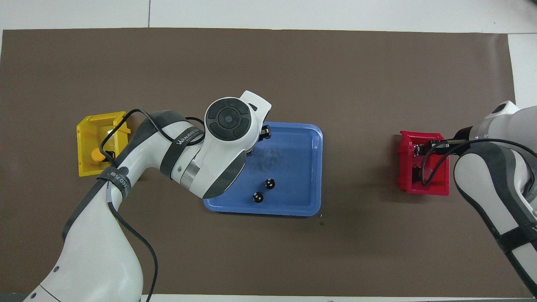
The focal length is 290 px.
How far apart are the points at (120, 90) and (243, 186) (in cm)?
47.7
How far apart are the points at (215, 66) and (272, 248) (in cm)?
57.1
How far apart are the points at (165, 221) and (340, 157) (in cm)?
54.8
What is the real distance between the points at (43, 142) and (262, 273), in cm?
75.6
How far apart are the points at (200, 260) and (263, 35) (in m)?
0.696
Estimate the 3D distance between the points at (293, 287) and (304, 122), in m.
0.475
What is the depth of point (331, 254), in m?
0.818
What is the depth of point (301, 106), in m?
0.876
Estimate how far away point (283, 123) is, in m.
0.855
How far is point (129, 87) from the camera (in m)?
0.880
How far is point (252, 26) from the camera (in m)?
0.901
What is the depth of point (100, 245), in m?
0.356
